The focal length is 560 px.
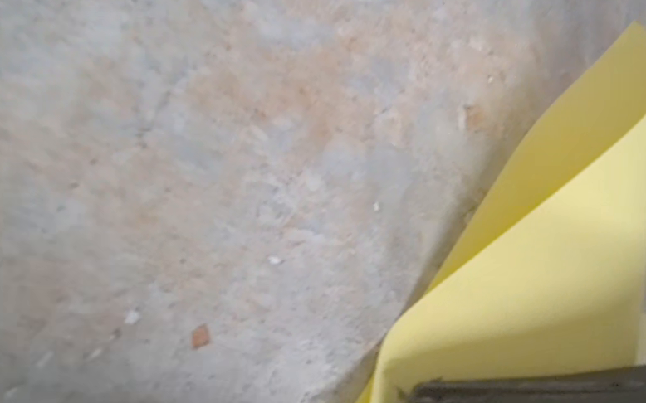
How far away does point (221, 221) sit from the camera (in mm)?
88

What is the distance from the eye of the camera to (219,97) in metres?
0.09

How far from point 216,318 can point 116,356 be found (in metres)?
0.02

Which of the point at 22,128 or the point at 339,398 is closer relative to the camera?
the point at 22,128

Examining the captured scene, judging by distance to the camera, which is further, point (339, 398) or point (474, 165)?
point (474, 165)

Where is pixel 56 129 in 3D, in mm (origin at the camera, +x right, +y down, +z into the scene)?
(-35, -8, 74)

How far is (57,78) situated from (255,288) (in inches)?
1.59

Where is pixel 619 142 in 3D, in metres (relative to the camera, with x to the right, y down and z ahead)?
(0.068, -0.012, 0.129)

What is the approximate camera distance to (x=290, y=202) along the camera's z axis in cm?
9.6

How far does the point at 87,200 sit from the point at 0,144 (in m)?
0.01

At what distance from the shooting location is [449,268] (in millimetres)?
119

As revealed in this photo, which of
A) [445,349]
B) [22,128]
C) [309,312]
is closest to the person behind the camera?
[22,128]

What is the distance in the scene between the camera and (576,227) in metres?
0.13

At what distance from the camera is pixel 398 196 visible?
0.371 feet

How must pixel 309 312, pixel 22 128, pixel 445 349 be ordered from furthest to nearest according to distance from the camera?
pixel 445 349
pixel 309 312
pixel 22 128

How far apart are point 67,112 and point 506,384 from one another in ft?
0.31

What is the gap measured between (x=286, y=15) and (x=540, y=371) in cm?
9.0

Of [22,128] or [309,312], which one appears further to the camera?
[309,312]

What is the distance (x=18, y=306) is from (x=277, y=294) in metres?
0.04

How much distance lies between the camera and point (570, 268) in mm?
126

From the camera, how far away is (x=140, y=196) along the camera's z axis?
80 mm

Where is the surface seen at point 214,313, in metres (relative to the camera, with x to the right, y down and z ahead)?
(-0.017, 0.017, 0.086)

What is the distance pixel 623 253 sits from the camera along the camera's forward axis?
0.13 m
